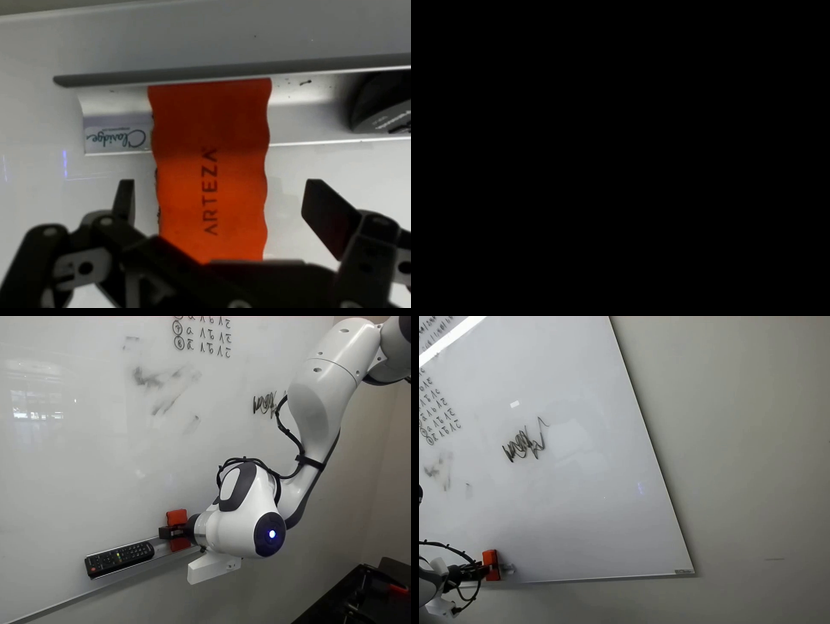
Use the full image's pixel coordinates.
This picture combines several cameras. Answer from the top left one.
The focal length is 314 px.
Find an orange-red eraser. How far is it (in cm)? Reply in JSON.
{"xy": [182, 129], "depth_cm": 14.3}
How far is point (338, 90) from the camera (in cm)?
17.7
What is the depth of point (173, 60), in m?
0.20
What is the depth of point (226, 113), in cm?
14.2
